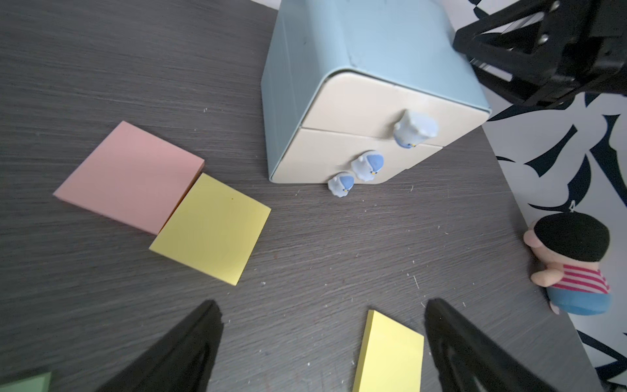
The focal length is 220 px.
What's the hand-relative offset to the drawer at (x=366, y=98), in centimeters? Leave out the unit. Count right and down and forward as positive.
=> 3.4, -7.2, 10.1
